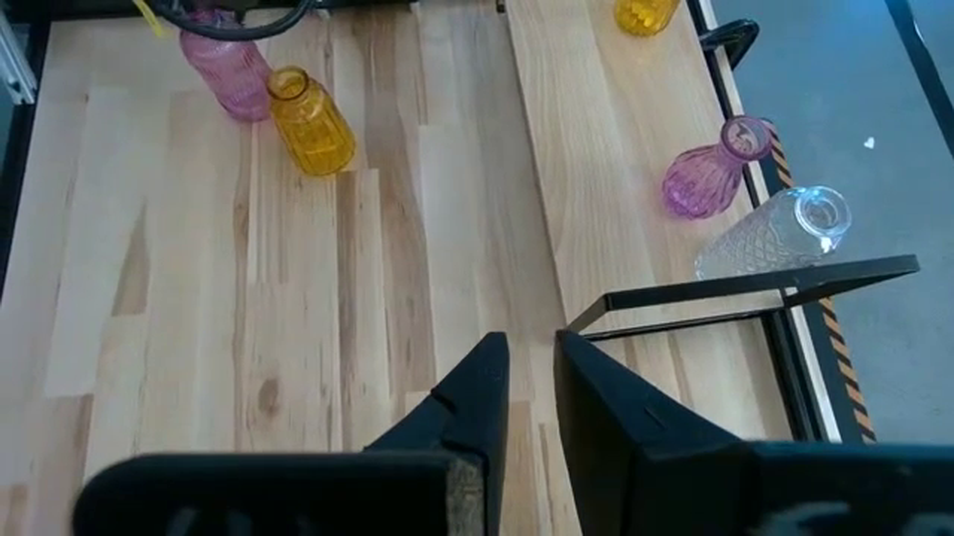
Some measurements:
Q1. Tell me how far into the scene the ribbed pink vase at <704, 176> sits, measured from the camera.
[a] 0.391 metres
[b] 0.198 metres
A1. a

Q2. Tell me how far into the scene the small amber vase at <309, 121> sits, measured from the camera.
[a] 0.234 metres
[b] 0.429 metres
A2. b

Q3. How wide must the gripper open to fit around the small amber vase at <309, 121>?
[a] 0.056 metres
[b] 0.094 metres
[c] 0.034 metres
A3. a

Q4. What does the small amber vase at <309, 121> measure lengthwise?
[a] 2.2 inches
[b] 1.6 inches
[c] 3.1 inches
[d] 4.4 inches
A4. d

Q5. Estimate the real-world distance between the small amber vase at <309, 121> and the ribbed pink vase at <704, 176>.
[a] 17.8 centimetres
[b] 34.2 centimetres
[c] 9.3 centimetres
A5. b

